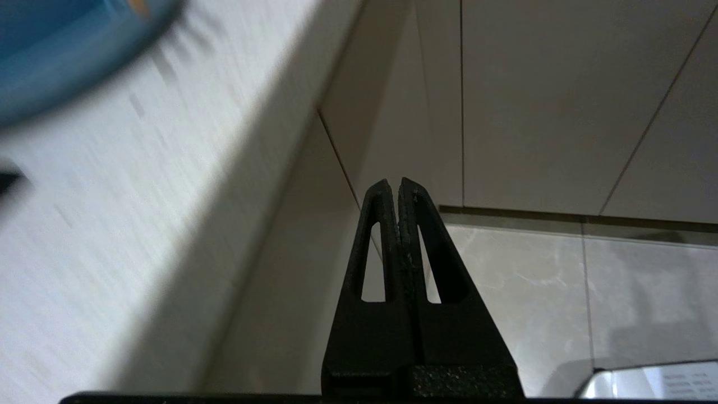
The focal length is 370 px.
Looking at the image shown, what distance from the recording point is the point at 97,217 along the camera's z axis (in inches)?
6.30

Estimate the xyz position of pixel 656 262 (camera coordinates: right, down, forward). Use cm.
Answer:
(70.6, 13.5, 85.1)

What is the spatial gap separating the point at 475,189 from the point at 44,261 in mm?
874

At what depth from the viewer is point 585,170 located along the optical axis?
0.785 metres

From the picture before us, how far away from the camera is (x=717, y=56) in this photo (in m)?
0.526

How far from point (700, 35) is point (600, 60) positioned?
116mm

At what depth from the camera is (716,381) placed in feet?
1.787

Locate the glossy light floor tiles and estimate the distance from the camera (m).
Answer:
(561, 291), 0.886 m

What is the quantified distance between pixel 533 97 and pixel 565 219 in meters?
0.454

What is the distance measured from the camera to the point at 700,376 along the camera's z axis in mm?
556

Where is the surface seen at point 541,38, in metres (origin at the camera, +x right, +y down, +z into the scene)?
(0.275, -0.249, 0.540)

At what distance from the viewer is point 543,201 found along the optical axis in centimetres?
91.2

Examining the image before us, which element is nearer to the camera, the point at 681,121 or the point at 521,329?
the point at 681,121

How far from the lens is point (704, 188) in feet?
2.529

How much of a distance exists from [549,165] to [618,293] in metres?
0.360

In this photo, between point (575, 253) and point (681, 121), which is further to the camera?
point (575, 253)

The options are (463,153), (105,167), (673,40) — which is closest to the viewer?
(105,167)

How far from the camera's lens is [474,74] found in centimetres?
61.4

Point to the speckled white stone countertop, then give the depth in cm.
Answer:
[112, 213], 16.0 cm
